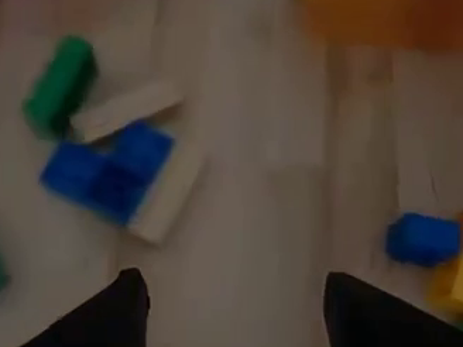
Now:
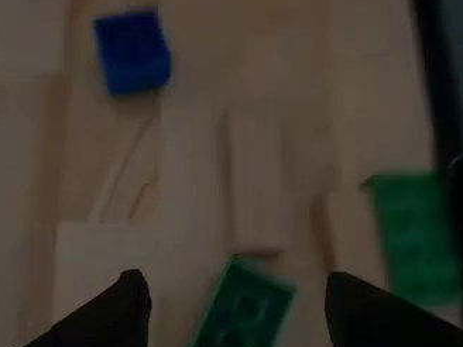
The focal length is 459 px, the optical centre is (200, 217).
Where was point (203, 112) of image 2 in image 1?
[430, 203]
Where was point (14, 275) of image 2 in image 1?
[303, 317]
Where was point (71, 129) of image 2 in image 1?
[335, 211]
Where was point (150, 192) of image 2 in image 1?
[394, 263]
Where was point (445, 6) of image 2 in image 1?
out of view
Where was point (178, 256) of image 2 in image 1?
hidden
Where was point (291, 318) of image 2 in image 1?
out of view
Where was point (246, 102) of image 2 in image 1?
[461, 197]
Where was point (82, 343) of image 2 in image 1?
on the gripper
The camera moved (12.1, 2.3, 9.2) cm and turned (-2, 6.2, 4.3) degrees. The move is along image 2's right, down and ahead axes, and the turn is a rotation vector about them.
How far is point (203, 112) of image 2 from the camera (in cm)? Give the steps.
Match in image 1: (430, 203)
Lens distortion: small
Corrected for the turn = (430, 203) rotated by (2, -6.2, -4.3) degrees = (369, 173)
Disparity in x = 369 − 203 = 166 px
Pixels from centre = 369 − 200 = 169 px
Depth = (focal length × move right − pixels from centre × move ahead) / disparity = (459 × 12.1 − 169 × 9.2) / 166 = (5553.9 − 1554.8) / 166 = 3999.1 / 166 = 24.1 cm
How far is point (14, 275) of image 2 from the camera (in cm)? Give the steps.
Match in image 1: (303, 317)
Lens distortion: small
Corrected for the turn = (303, 317) rotated by (2, -6.2, -4.3) degrees = (258, 293)
Disparity in x = 258 − 14 = 244 px
Pixels from centre = 258 − 200 = 58 px
Depth = (focal length × move right − pixels from centre × move ahead) / disparity = (459 × 12.1 − 58 × 9.2) / 244 = (5553.9 − 533.6) / 244 = 5020.3 / 244 = 20.6 cm
